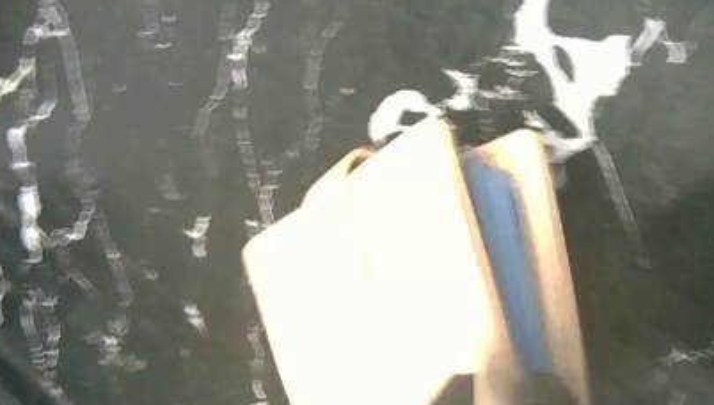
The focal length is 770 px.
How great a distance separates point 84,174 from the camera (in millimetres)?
307

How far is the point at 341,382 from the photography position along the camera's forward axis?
20.1 centimetres

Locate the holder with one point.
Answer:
[377, 281]

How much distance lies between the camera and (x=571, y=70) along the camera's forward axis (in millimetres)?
171

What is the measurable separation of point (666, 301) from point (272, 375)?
0.146m

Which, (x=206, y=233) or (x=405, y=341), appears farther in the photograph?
(x=206, y=233)

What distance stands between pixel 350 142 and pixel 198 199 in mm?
72

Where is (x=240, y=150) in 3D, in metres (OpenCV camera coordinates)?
(-0.034, -0.015, 0.249)

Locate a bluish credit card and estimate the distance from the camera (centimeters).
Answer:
(512, 272), 15.6 centimeters

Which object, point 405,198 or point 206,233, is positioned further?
point 206,233

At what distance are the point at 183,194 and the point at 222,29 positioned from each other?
6.0 cm

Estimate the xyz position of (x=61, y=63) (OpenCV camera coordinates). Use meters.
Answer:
(-0.099, -0.047, 0.297)

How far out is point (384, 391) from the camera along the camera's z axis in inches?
7.31

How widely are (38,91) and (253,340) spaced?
0.123 m

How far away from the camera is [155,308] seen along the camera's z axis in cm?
30.3

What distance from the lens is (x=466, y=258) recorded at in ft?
0.505

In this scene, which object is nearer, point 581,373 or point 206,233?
point 581,373

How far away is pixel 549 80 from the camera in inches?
6.89

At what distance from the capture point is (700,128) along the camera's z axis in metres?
0.154
